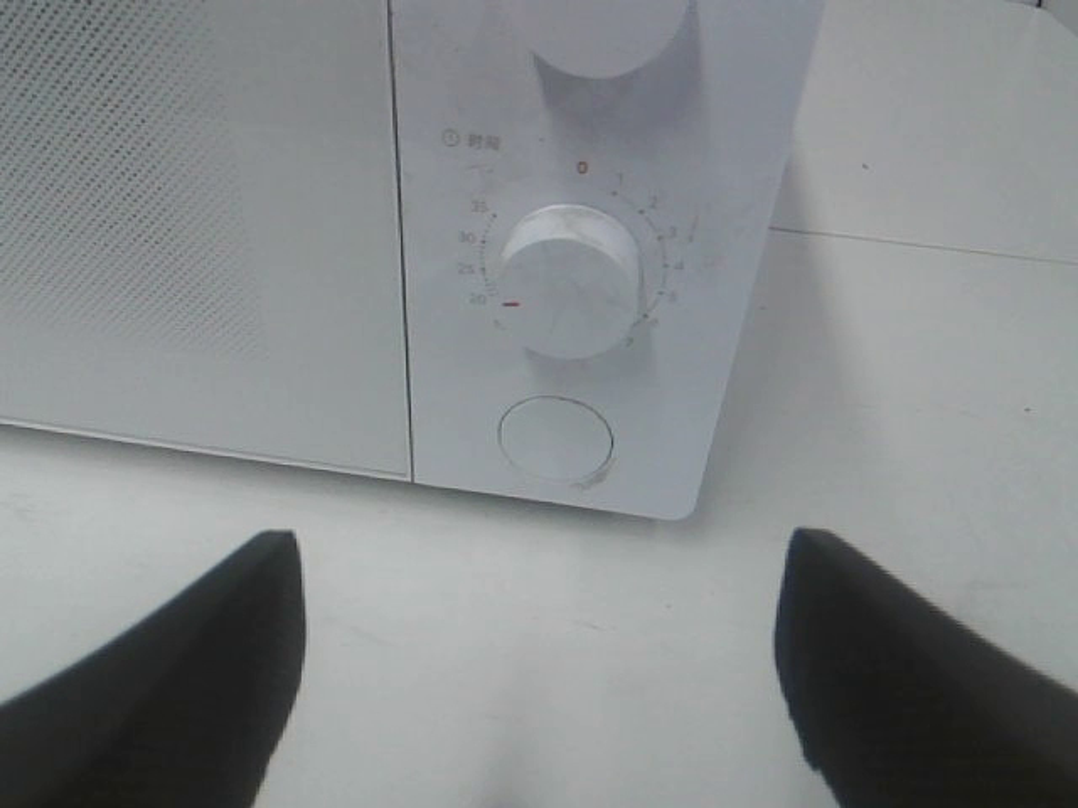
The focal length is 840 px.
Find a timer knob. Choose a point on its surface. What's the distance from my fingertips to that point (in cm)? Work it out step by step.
Where the fingertips would meet: at (541, 591), depth ≈ 12.0 cm
Timer knob: at (570, 276), depth ≈ 20.6 cm
Forward = object depth - fingertip depth = 20.6 - 12.0 = 8.6 cm
Right of the fingertips ≈ 0.7 cm
Down from the fingertips ≈ -5.5 cm
Total distance = √(forward² + right² + down²) = √(8.6² + 0.7² + (-5.5)²) = 10.2 cm
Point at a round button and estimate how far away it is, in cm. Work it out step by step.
Pixel: (556, 438)
Edges: (501, 440), (612, 440)
Size in pixels = 612 - 501 = 111 px
Actual size ≈ 3.5 cm
Depth = focal length × actual size / size in pixels = 840 × 3.5 / 111 = 26.5 cm
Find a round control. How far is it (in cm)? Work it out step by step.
Pixel: (585, 37)
Edges: (526, 39), (671, 39)
Size in pixels = 671 - 526 = 145 px
Actual size ≈ 3.0 cm
Depth = focal length × actual size / size in pixels = 840 × 3.0 / 145 = 17.4 cm
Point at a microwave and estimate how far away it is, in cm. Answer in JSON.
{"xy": [428, 243], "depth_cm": 22.6}
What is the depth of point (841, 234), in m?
0.492
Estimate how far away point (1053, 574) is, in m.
0.296
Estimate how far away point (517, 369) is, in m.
0.247
